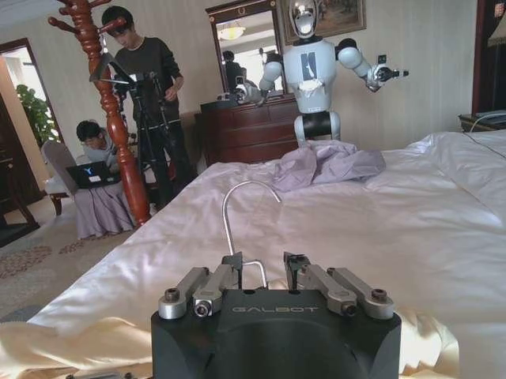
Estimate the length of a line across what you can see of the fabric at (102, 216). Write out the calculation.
Actual size ≈ 43.2 cm
Edge pixels: (97, 187), (106, 233)
Apparent size = sqrt((106 - 97)^2 + (233 - 187)^2) = 47 px
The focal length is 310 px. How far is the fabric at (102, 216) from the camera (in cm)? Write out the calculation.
Distance = focal length * actual size / apparent size = 310 * 43.2 / 47 = 284.9 cm
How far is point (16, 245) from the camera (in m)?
2.948
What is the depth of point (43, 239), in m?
2.987
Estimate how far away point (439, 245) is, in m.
0.650
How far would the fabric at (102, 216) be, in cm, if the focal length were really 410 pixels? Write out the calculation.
Distance = focal length * actual size / apparent size = 410 * 43.2 / 47 = 376.9 cm
